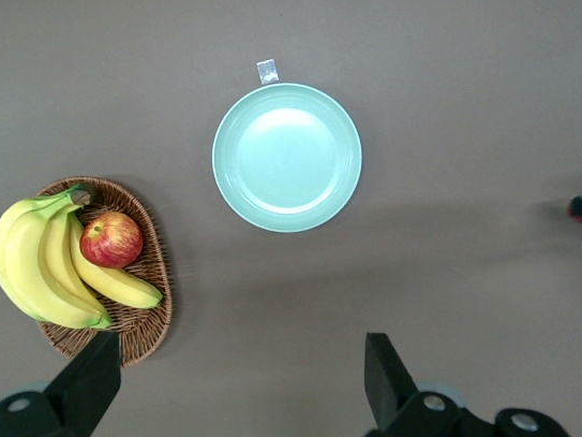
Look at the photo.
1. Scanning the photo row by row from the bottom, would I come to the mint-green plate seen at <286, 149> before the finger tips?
no
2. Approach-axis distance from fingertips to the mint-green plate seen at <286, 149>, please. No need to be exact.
41 cm
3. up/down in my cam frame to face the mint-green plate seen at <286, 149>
up
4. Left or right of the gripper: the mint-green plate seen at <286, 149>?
right
